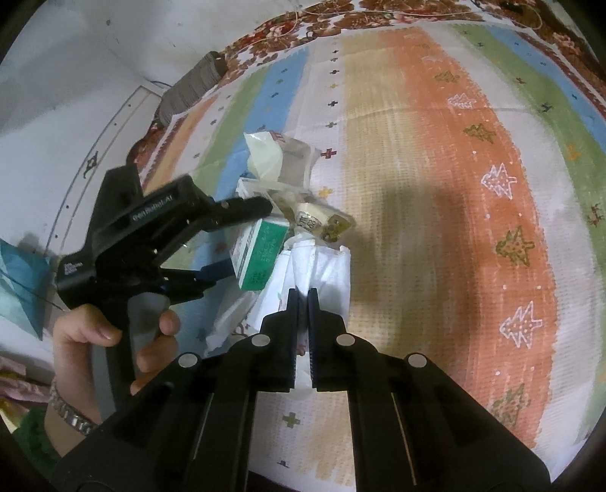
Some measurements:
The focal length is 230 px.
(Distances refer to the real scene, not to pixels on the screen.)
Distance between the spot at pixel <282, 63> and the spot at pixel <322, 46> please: Roughly 4.9 in.
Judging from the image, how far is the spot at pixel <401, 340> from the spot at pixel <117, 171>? I get 10.7 in.
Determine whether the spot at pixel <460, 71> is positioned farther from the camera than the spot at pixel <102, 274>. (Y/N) Y
